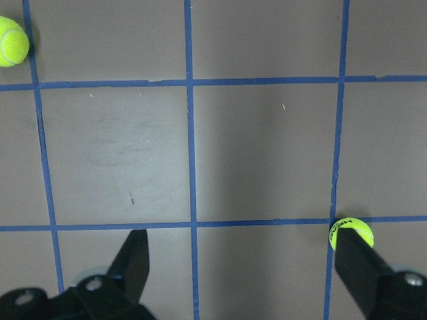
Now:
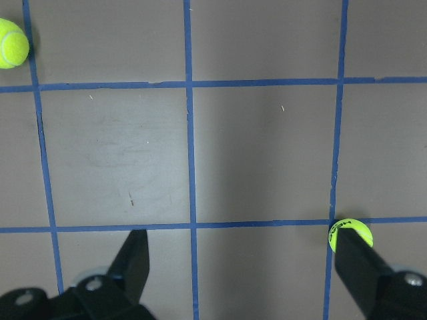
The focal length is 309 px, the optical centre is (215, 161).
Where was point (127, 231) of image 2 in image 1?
[128, 230]
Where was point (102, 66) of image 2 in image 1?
[102, 64]
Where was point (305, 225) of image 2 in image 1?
[306, 223]
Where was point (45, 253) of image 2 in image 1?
[45, 251]
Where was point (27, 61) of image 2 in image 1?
[26, 59]
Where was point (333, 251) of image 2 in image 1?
[334, 250]
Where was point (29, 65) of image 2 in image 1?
[29, 63]
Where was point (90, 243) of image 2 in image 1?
[90, 241]
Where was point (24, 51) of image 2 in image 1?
[24, 49]
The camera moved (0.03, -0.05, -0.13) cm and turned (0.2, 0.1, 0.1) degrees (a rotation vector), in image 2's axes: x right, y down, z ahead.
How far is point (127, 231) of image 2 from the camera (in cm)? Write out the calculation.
Match in image 1: (128, 230)
Lens distortion: small
Without the rotation = (128, 230) rotated by (-0.2, -0.1, -0.1) degrees = (127, 231)
Shift in x = 127 - 127 = 0 px, too small to triangulate
Estimated depth ≈ 52.4 cm
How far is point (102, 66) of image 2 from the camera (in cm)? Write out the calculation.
Match in image 1: (102, 64)
Lens distortion: small
Without the rotation = (102, 64) rotated by (-0.2, -0.1, -0.1) degrees = (101, 65)
Shift in x = 101 - 102 = -1 px, too small to triangulate
Estimated depth ≈ 48.7 cm
